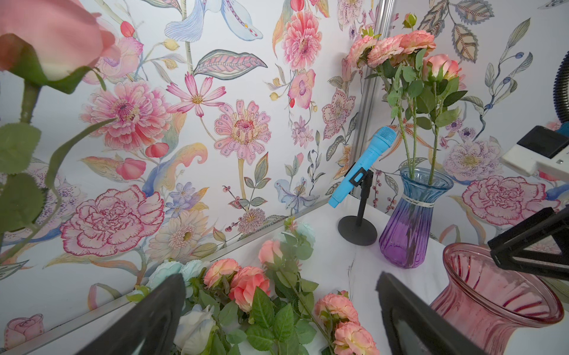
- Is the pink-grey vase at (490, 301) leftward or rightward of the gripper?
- Right.
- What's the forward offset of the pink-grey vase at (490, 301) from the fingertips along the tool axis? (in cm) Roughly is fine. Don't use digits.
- Seven centimetres.
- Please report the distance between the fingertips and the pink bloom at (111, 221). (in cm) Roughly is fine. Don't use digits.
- Forty-two centimetres.
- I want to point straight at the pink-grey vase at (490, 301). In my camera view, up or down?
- Down.
